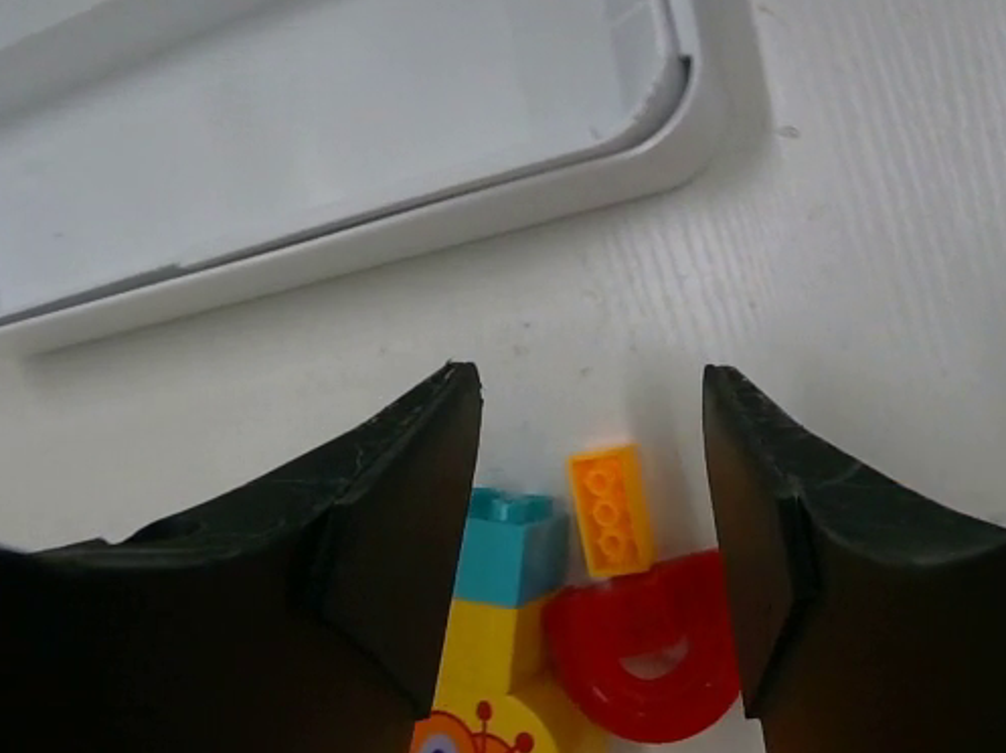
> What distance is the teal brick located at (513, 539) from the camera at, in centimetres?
about 18.5 cm
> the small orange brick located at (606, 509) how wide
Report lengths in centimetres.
about 1.8 cm
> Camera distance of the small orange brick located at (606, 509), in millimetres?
about 200 mm
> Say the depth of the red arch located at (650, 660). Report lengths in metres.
about 0.195 m
